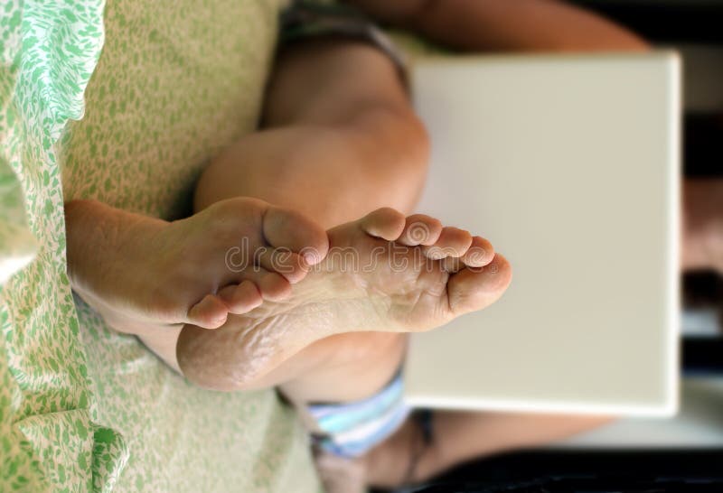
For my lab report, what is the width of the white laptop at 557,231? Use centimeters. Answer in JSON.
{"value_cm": 31.5}
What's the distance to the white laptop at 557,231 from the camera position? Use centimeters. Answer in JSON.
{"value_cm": 90.0}
